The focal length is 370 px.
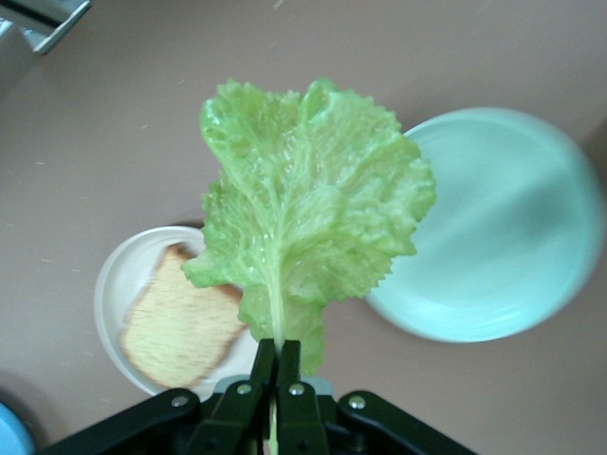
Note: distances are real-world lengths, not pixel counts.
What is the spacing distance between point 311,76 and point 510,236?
0.753ft

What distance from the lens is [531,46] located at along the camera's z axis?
299 millimetres

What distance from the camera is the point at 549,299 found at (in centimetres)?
31.1

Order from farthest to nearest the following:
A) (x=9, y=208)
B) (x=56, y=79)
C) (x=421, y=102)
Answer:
1. (x=9, y=208)
2. (x=56, y=79)
3. (x=421, y=102)

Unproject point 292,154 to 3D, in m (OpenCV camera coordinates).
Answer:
(-0.006, -0.031, 0.152)

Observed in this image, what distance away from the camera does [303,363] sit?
15.7cm

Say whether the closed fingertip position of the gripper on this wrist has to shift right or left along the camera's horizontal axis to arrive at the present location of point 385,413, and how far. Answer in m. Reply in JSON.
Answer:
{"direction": "right", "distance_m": 0.033}

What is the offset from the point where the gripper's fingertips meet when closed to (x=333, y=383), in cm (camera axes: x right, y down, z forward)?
(4.0, 10.2, 22.0)

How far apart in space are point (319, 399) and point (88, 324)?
0.412 metres

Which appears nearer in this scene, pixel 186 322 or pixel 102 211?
pixel 186 322

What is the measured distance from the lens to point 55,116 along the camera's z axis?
1.290 feet

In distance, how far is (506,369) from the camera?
348 mm

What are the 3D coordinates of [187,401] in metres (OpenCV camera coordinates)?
(-0.036, 0.052, 0.110)

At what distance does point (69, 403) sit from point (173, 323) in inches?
8.89

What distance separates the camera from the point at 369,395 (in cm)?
11.1

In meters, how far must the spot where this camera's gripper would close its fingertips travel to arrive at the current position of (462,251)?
0.230

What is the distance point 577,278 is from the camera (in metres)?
0.300

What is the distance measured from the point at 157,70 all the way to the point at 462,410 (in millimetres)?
456

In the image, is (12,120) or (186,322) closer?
(186,322)

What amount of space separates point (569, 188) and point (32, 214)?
545 mm

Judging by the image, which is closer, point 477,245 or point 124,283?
point 477,245

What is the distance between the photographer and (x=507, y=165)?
0.311 meters

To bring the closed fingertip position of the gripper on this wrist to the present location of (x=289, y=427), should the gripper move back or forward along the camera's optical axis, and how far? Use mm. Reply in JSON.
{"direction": "back", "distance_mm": 71}

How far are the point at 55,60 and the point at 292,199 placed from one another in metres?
0.385

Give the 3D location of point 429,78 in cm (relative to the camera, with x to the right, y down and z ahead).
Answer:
(10.7, -13.2, 31.8)

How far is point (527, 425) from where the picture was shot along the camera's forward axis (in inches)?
13.91

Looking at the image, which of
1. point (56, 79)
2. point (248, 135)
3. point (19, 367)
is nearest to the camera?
point (248, 135)
